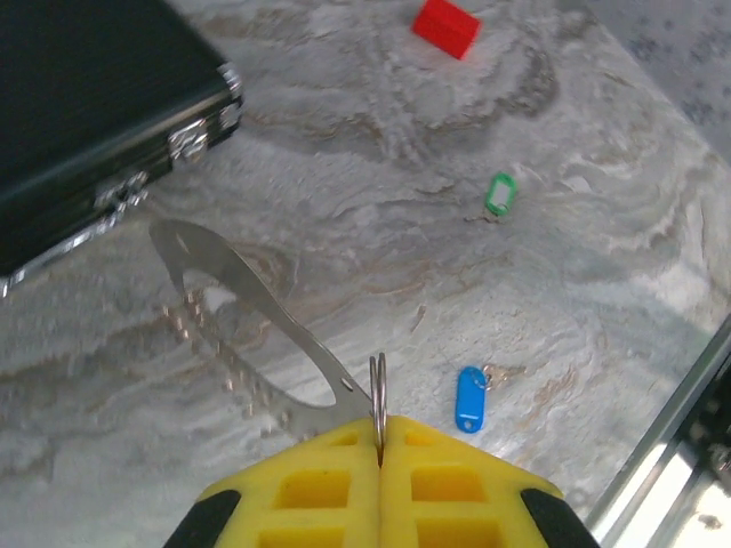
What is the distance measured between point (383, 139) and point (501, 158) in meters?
0.12

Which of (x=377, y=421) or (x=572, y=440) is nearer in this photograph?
(x=377, y=421)

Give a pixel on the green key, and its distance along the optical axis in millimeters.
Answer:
(499, 194), 411 millimeters

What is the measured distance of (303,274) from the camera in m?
0.33

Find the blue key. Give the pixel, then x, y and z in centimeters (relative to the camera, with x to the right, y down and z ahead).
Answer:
[468, 400], at (7.3, 9.3, 33.3)

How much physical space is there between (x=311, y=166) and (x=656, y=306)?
351mm

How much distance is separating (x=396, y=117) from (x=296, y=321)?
21.2cm

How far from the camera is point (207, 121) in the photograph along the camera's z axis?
0.960 ft

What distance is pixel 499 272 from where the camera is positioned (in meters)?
0.39

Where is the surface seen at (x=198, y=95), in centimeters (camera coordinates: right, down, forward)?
(-10.7, -11.1, 27.5)

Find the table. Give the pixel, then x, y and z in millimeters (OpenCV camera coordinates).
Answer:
(343, 171), at (-23, -85, 369)

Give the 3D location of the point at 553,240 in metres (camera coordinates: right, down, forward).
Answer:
(0.170, -0.032, 0.416)

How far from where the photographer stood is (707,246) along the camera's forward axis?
48.2 cm

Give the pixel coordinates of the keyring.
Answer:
(268,306)

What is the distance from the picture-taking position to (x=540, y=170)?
44.1 cm

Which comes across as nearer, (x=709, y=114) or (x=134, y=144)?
(x=134, y=144)

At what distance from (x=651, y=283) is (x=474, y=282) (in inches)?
7.89

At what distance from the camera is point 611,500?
347mm

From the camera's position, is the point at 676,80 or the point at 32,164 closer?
the point at 32,164

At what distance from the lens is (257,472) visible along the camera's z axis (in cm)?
6.9

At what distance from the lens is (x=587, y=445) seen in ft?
1.17

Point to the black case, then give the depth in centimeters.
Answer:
[80,127], 24.6 centimeters
